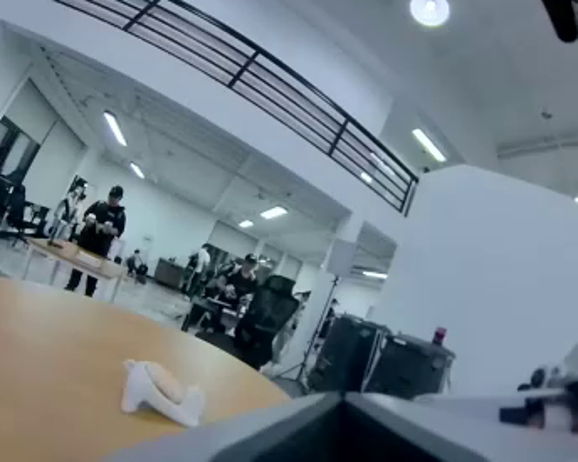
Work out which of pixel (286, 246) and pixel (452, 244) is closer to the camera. pixel (452, 244)
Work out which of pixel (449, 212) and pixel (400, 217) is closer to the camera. pixel (449, 212)
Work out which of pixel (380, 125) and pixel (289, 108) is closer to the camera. pixel (289, 108)
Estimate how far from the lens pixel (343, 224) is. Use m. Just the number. 3.3
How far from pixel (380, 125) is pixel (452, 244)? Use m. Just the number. 2.2
